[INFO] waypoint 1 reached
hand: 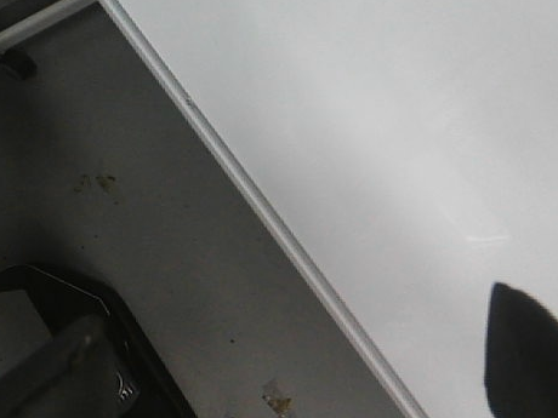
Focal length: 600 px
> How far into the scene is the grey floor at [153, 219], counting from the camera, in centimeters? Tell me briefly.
Roughly 113.5 centimetres.
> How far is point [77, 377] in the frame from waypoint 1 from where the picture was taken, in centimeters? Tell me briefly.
The depth is 9.6 centimetres.
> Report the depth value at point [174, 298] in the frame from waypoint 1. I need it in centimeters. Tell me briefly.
It's roughly 109.3 centimetres from the lens.
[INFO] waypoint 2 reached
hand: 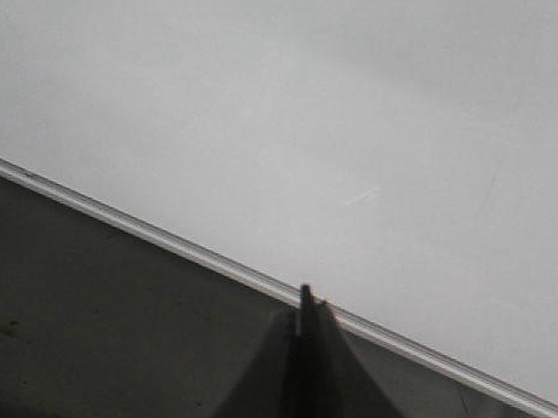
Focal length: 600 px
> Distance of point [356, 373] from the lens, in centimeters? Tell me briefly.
Maybe 8.8 centimetres.
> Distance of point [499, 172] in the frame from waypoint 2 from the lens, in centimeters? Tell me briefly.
The depth is 36.5 centimetres.
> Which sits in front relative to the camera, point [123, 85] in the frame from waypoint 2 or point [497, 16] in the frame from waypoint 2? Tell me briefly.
Point [497, 16] in the frame from waypoint 2 is nearer.
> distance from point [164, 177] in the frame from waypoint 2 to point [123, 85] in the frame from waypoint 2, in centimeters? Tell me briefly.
Approximately 7.6 centimetres.
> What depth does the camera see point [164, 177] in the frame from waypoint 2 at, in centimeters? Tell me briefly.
46.7 centimetres from the camera.
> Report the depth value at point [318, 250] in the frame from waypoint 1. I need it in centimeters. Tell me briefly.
41.7 centimetres or so.
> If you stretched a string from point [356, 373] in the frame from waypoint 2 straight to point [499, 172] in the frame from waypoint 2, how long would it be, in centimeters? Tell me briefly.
I get 30.7 centimetres.
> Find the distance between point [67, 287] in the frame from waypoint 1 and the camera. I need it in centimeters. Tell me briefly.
97.6 centimetres from the camera.
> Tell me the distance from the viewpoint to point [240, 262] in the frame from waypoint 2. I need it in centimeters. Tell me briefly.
I'd say 48.0 centimetres.
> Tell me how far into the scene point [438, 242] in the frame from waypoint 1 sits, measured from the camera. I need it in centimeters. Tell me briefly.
Estimated at 34.8 centimetres.
